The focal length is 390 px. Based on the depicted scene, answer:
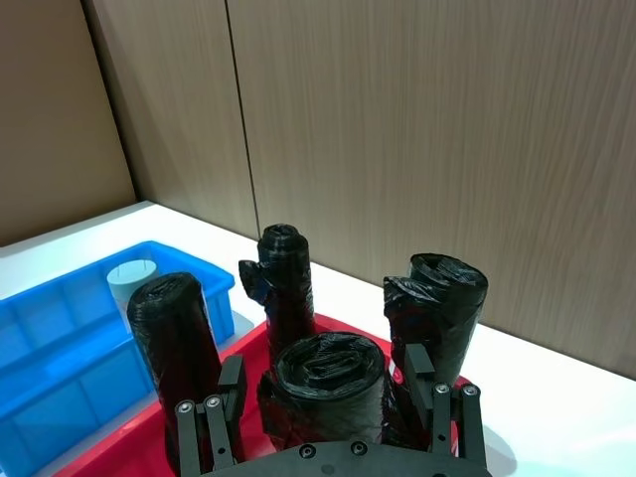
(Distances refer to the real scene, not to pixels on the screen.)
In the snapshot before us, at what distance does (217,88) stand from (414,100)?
12.55 inches

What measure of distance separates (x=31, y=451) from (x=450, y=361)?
31.2cm

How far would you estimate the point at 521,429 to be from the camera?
1.020ft

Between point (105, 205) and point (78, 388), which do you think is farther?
point (105, 205)

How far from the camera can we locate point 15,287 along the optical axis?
0.566m

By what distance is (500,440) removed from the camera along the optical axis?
11.98 inches

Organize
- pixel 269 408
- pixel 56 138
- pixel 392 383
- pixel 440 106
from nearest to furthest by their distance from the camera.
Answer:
pixel 269 408 < pixel 392 383 < pixel 440 106 < pixel 56 138

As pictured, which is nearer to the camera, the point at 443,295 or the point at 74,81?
the point at 443,295

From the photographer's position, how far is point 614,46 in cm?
27.3

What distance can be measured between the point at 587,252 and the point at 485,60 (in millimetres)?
187

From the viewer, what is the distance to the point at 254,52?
0.498 meters

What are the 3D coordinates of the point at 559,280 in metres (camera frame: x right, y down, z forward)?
(0.224, 0.038, 0.357)

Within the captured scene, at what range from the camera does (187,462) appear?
117 millimetres

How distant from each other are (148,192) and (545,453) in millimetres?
817

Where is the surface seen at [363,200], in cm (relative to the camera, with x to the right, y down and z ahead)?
(5.6, -4.7, 47.2)

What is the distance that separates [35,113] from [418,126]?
68.9 centimetres

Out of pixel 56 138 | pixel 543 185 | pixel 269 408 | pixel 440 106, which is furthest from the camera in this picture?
pixel 56 138

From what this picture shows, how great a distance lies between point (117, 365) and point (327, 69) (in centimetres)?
36.4

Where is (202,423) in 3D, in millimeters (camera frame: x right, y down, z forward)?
(-39, 64, 134)

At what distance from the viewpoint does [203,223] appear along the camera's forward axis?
727 millimetres

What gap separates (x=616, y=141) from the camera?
29.1 cm

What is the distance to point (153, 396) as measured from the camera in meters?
0.361
